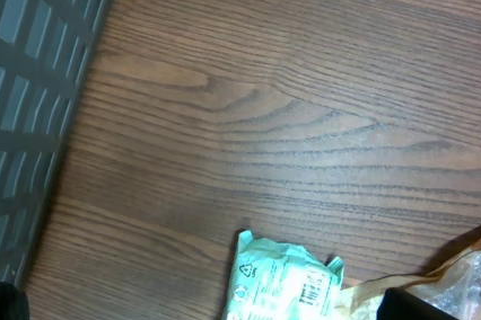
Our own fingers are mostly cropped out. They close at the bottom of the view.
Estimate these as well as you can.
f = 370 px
Operator check: the teal packet left or right of TCP? Tell me briefly.
Answer: The teal packet? right.
how far in front of the tool tip is the teal packet, along the approach
Roughly is fine. Answer in a sentence.
Answer: The teal packet is 13 centimeters ahead.
